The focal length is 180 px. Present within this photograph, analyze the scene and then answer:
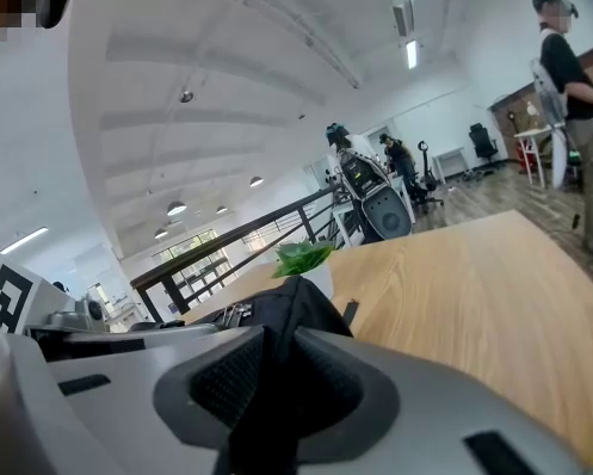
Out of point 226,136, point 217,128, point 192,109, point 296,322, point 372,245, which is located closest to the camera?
point 296,322

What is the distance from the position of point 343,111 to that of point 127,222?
6.943 metres

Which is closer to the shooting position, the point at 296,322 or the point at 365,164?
the point at 296,322

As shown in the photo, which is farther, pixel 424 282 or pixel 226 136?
pixel 226 136

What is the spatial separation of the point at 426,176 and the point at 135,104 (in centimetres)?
488.4

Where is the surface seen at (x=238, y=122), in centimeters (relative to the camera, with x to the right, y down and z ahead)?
(-139.8, -287.7, 388.6)

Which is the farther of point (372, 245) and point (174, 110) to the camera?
point (174, 110)

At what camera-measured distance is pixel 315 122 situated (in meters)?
5.027

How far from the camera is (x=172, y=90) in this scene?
2030mm

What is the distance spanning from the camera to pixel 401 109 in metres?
3.827

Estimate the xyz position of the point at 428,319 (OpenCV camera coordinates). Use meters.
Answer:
(0.207, 0.124, 0.233)

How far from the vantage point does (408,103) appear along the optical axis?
143.58 inches

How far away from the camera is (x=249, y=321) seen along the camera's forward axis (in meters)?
0.117

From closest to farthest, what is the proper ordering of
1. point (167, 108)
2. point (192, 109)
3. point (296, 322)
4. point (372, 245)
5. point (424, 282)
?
point (296, 322), point (424, 282), point (372, 245), point (167, 108), point (192, 109)

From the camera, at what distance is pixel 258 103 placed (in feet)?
11.621

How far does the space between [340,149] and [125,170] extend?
4.430m

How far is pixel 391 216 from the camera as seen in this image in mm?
1339

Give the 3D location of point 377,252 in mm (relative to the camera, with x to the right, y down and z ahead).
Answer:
(252, 45, 538)

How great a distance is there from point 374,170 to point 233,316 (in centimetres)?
154.0

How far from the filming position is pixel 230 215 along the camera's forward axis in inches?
233.22

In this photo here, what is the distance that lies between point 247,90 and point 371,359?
4336 mm

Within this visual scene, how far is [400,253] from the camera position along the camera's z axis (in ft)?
1.532

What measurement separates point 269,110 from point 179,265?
463.1 centimetres
